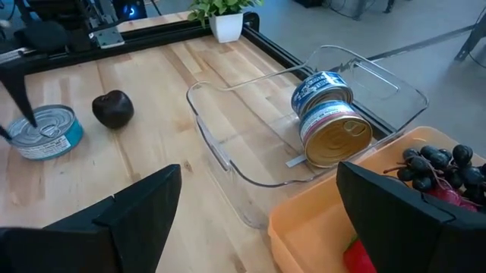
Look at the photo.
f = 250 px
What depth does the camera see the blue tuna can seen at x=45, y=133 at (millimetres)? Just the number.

333

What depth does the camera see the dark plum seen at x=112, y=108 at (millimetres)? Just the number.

358

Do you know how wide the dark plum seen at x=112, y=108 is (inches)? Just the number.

2.1

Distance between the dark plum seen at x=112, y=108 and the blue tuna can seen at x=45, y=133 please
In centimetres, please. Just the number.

9.0

